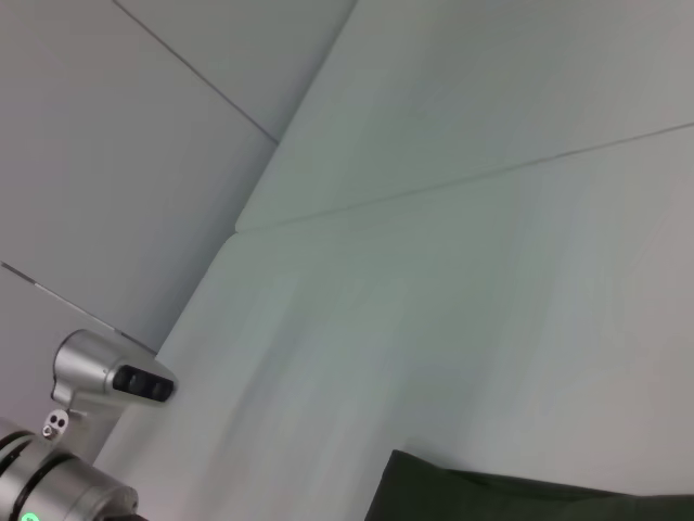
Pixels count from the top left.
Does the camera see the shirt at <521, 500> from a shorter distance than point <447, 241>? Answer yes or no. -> yes
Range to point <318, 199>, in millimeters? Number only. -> 854
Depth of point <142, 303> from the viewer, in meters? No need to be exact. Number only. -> 1.00
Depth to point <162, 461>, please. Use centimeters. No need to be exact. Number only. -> 75
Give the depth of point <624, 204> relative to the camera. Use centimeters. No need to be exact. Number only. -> 45
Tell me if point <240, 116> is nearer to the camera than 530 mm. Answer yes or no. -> no
